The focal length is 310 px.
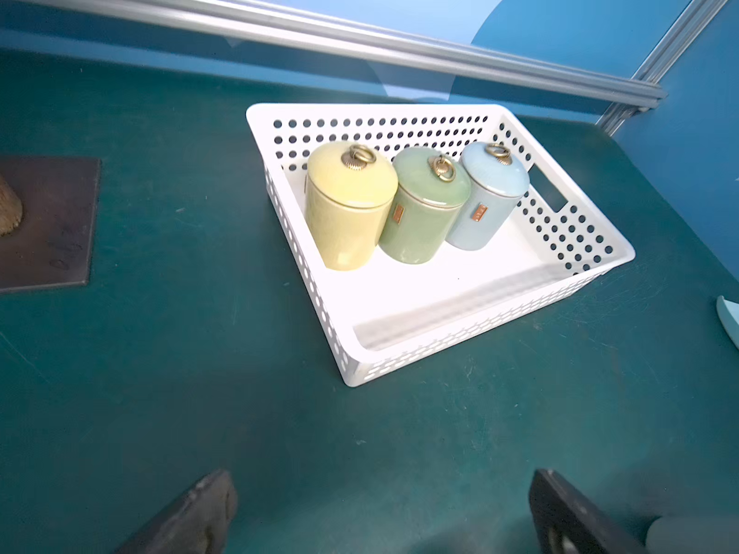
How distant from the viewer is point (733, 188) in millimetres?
511

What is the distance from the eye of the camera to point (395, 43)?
1.437 ft

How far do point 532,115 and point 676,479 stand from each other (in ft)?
1.97

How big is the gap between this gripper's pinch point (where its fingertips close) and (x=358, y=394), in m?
0.17

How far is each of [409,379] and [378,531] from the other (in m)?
0.11

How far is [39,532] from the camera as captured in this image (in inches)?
6.85

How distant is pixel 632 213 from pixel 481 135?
12.28 inches

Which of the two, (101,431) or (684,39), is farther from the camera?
(684,39)

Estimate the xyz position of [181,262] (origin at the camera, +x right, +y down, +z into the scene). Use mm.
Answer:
(-165, -10, 283)

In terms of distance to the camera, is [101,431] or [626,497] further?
[626,497]

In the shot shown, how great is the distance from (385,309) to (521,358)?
0.15 metres

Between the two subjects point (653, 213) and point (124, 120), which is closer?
point (124, 120)

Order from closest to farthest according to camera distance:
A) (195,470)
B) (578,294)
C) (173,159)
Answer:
(195,470) < (173,159) < (578,294)

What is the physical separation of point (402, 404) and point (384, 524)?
8.0cm

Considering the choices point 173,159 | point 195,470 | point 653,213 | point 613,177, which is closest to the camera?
point 195,470

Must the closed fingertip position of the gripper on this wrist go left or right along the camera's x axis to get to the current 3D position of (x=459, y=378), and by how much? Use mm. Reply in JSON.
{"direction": "right", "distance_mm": 80}

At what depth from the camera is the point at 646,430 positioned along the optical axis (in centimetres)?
29.6

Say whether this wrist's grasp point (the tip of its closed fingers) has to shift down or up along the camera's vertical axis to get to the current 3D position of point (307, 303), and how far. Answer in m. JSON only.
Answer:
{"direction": "up", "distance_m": 0.032}

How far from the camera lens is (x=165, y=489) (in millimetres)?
195

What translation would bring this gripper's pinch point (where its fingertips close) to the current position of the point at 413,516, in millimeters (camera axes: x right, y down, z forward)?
(28, 107, 124)

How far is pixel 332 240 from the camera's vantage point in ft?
0.92

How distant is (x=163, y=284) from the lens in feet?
0.88

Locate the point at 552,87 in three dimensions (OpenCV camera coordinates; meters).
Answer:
(0.315, -0.302, 0.540)

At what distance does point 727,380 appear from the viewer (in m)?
0.36

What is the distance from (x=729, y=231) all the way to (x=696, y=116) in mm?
205

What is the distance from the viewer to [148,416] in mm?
215

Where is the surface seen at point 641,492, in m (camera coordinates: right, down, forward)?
(0.251, 0.185, 0.260)
